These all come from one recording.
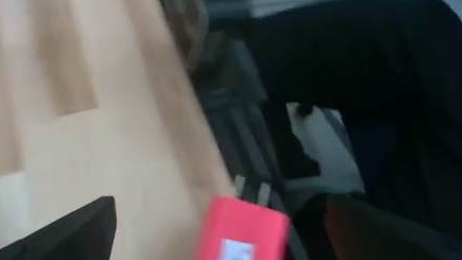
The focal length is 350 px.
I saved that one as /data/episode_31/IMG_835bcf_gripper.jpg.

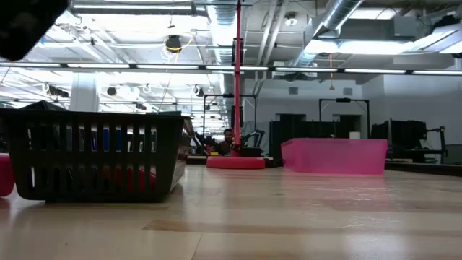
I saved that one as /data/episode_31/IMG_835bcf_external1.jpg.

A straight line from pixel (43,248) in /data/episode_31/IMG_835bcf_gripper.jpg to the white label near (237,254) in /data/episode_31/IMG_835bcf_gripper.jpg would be 9.2 cm long.
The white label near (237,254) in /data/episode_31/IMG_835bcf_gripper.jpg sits 14.1 cm from the camera.
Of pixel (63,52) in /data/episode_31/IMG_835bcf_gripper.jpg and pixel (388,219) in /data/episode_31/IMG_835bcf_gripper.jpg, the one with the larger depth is pixel (63,52) in /data/episode_31/IMG_835bcf_gripper.jpg.
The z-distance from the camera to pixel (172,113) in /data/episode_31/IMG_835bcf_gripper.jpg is 20.3 cm.
